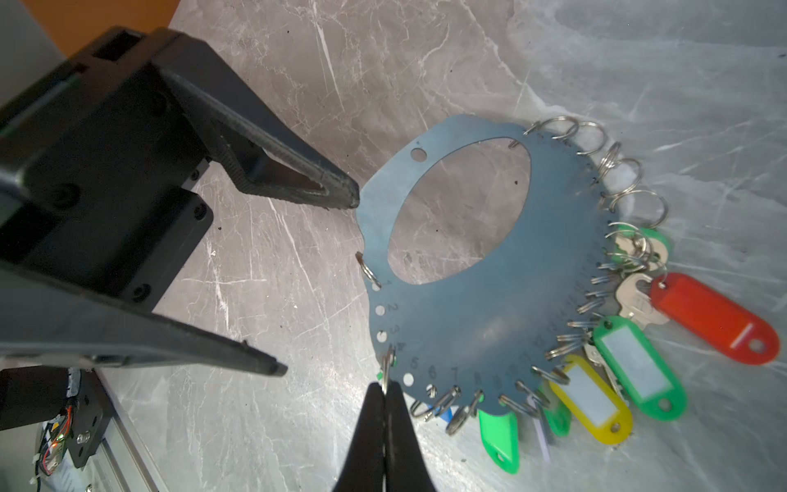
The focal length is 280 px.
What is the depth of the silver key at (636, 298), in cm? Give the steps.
Physical span ≈ 2.6 cm
Opposite edges: (627, 277), (647, 324)
Span in pixels = sqrt((647 - 627)^2 + (324 - 277)^2) = 51 px
Depth = focal length * physical span / span in pixels = 280 * 2.6 / 51 = 14.3 cm
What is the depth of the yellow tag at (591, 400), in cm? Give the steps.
Physical span ≈ 2.2 cm
Opposite edges: (575, 416), (608, 386)
Span in pixels = sqrt((608 - 575)^2 + (416 - 386)^2) = 45 px
Depth = focal length * physical span / span in pixels = 280 * 2.2 / 45 = 13.7 cm
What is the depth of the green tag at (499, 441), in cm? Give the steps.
Physical span ≈ 1.9 cm
Opposite edges: (482, 443), (517, 440)
Span in pixels = sqrt((517 - 482)^2 + (443 - 440)^2) = 35 px
Depth = focal length * physical span / span in pixels = 280 * 1.9 / 35 = 15.2 cm
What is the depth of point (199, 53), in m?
0.099
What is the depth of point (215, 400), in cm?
26.1
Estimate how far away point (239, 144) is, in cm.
12.3
